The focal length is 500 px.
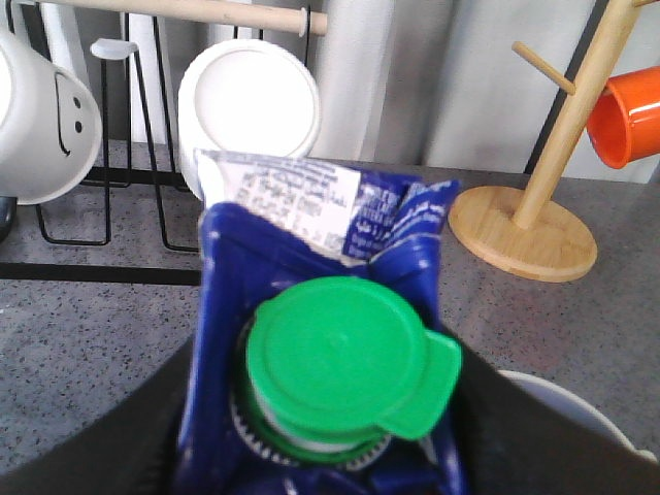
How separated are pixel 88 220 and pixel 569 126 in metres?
0.377

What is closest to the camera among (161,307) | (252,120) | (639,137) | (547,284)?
(252,120)

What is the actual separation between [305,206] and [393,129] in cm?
45.5

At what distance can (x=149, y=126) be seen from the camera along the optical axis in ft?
1.273

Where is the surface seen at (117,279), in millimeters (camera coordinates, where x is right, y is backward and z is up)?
(-148, -351, -38)

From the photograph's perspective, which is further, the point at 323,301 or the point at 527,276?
the point at 527,276

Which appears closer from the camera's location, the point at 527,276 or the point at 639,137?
the point at 639,137

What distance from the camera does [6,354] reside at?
0.298 m

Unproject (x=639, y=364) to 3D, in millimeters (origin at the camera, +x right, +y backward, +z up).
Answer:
(210, -347, -95)

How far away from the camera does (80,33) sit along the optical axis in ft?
1.421

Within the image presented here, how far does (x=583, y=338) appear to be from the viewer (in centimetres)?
36.2

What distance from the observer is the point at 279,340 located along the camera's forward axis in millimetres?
79

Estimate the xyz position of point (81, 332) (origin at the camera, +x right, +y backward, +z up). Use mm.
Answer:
(-154, -316, -67)

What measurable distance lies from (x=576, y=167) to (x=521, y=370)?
30.5 centimetres

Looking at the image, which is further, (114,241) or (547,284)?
(547,284)

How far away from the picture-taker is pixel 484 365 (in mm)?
90

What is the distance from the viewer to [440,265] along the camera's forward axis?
419 mm

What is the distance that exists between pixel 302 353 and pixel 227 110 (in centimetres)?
21.0

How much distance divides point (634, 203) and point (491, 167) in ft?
0.475

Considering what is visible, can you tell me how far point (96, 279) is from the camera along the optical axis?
0.350 metres

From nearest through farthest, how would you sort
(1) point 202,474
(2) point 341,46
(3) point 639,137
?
(1) point 202,474, (3) point 639,137, (2) point 341,46

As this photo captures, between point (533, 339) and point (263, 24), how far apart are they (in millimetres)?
279

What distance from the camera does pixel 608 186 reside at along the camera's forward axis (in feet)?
1.796
